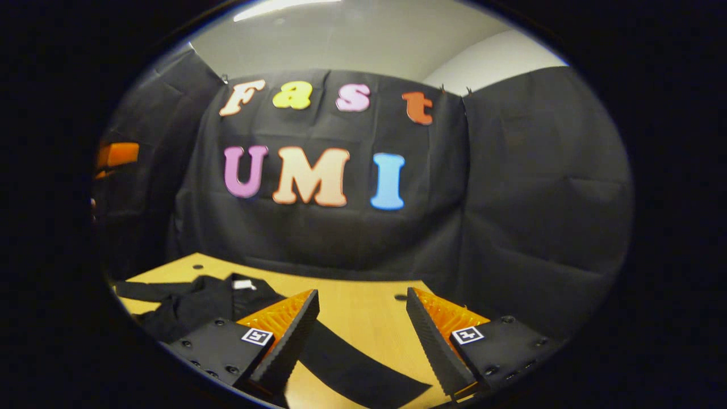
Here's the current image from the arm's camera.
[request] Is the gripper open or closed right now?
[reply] open
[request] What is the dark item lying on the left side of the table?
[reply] a piece of black clothing
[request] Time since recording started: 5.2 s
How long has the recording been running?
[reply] 5.2 s
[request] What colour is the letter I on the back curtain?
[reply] blue
[request] Please report the distance between the lens and the table located at [352, 307]. Answer in a sentence.
[reply] From the lens, the table located at [352, 307] is about 535 mm away.
